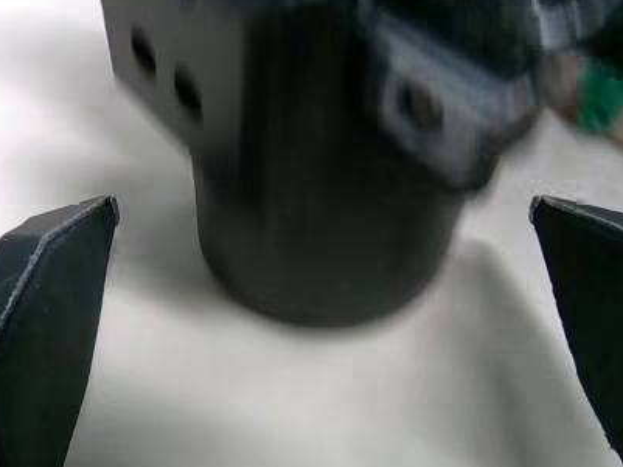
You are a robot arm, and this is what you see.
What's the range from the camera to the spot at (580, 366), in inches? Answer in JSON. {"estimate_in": 3.4}
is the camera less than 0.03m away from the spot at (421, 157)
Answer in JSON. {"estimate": false}
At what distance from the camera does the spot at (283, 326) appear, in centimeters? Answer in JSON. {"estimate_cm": 10.7}
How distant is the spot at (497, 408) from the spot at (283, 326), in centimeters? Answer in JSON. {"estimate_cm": 3.6}
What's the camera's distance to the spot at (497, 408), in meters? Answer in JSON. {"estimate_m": 0.099}
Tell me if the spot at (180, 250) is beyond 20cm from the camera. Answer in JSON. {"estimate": false}
